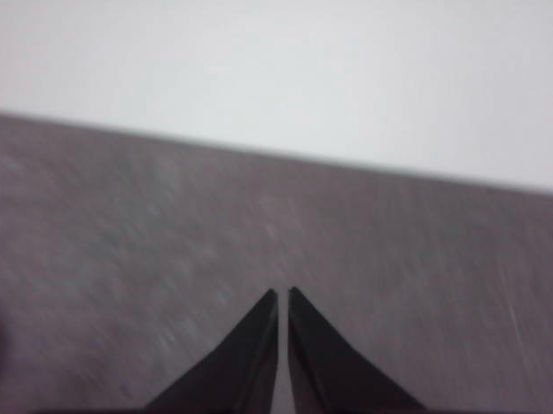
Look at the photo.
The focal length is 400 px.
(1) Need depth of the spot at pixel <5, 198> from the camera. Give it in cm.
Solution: It's about 49.4 centimetres away.
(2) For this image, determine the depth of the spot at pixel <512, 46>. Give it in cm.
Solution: About 59.2 centimetres from the camera.
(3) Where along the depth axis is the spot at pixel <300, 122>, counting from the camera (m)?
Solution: Roughly 0.700 metres from the viewpoint.
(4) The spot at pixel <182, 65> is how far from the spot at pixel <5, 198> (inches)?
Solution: They're about 13.5 inches apart.
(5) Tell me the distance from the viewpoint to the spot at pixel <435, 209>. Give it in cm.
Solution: Around 59.4 centimetres.
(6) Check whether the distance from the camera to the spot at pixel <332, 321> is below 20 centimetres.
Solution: no
